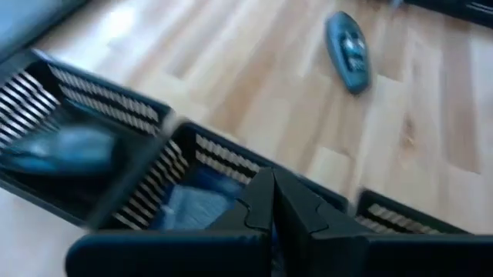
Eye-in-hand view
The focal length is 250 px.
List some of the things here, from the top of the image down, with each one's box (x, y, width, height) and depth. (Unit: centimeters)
- black plastic basket: [0, 52, 170, 173], 25.1 cm
- black plastic basket: [91, 122, 257, 108], 22.8 cm
- light blue cloth: [161, 185, 72, 45], 19.9 cm
- black plastic basket: [355, 189, 113, 46], 20.7 cm

